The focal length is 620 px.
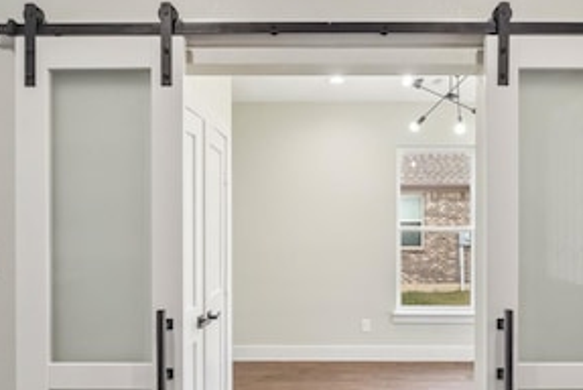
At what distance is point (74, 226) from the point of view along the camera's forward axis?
2326mm

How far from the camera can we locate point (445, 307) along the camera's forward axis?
6384mm

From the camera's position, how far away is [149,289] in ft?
7.53

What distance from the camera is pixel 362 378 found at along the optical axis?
5.72 m

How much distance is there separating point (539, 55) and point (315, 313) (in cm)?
473

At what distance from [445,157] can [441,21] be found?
4456mm

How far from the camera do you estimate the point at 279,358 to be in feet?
21.3

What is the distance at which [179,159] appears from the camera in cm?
226

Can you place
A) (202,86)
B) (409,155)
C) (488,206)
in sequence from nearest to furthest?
(488,206) → (202,86) → (409,155)

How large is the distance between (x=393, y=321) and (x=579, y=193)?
4.42m

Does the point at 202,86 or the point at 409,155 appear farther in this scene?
the point at 409,155

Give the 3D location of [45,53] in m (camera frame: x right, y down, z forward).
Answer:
(-0.87, -0.50, 2.30)

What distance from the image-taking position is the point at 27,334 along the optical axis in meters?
2.27

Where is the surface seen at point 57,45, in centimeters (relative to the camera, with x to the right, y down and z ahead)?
(-82, -53, 230)

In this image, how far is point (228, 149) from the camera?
4457 mm

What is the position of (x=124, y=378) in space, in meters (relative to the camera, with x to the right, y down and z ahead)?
(-0.60, 0.67, 2.28)

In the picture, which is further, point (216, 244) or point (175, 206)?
point (216, 244)

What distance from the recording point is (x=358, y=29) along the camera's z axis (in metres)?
2.28

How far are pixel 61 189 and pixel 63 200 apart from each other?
0.04 meters

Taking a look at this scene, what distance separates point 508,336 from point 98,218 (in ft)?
5.03

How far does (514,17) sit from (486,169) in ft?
1.89

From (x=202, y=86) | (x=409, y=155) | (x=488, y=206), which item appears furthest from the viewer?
(x=409, y=155)
